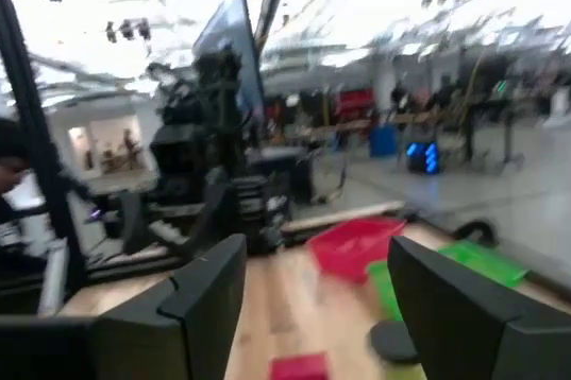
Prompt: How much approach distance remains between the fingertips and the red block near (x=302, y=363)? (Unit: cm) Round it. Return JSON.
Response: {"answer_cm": 18}

